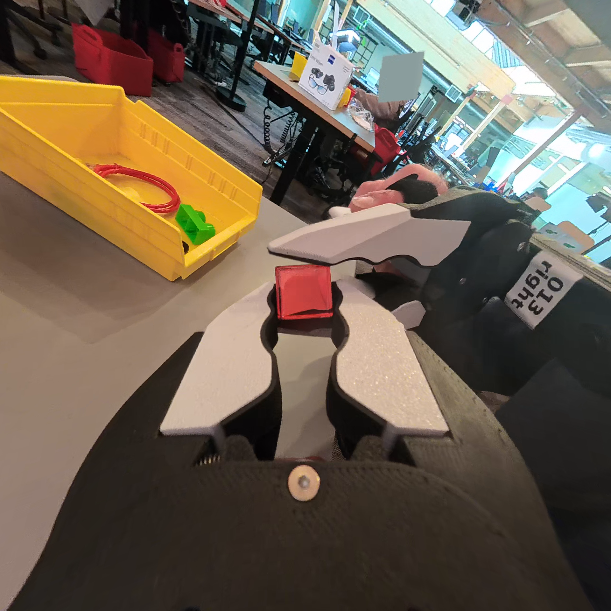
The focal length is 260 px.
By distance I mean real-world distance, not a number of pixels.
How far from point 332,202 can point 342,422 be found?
2.889 meters

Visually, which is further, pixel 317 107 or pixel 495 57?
pixel 495 57

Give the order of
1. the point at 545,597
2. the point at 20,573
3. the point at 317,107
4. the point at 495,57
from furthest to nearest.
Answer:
the point at 495,57, the point at 317,107, the point at 20,573, the point at 545,597

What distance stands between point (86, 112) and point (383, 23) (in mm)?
7168

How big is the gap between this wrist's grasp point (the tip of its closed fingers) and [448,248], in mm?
79

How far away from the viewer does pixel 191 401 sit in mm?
68

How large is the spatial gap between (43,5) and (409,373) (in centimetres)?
380.8

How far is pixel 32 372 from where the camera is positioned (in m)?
0.233

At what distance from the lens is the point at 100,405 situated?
242 mm

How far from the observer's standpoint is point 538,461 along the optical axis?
238 mm

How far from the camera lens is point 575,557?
18.3cm

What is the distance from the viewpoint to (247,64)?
4644mm

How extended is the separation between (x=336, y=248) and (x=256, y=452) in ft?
0.852

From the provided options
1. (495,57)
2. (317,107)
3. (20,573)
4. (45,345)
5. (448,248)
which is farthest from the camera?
(495,57)

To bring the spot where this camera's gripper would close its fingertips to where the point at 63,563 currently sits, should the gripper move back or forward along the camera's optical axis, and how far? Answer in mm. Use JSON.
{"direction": "back", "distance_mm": 100}

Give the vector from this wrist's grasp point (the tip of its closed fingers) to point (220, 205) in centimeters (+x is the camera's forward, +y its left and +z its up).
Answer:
(33.7, 16.0, 17.7)

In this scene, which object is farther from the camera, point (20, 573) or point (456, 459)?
point (20, 573)

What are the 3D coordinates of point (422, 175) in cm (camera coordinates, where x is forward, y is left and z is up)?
(15.7, -7.1, 8.0)

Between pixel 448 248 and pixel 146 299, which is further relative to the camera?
pixel 146 299

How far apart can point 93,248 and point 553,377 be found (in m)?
0.569

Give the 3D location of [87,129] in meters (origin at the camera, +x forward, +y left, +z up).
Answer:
(0.408, 0.346, 0.279)

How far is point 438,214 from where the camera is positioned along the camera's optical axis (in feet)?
0.391

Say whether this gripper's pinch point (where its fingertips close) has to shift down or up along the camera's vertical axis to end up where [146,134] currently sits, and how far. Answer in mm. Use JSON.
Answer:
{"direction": "up", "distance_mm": 288}

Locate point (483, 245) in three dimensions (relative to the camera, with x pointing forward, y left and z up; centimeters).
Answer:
(14.2, -9.9, 3.3)

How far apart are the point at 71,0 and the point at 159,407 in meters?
4.581

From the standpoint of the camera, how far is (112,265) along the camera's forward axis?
1.099 feet

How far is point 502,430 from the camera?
6.2 centimetres
